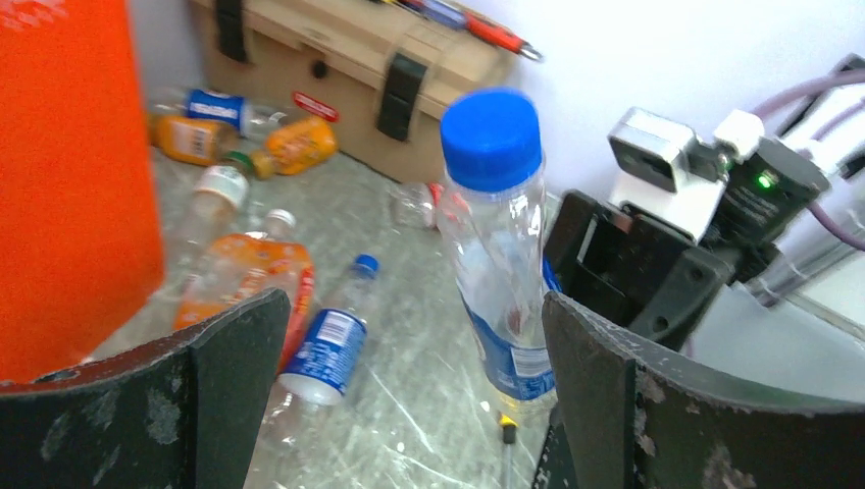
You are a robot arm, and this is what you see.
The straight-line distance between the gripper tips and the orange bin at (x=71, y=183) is 29.1 cm.
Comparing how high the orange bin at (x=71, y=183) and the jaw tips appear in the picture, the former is higher.
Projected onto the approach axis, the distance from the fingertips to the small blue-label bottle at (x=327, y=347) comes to 10.8 cm.
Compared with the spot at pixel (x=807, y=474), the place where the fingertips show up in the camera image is higher.
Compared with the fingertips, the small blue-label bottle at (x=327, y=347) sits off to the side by 9.3 cm left.
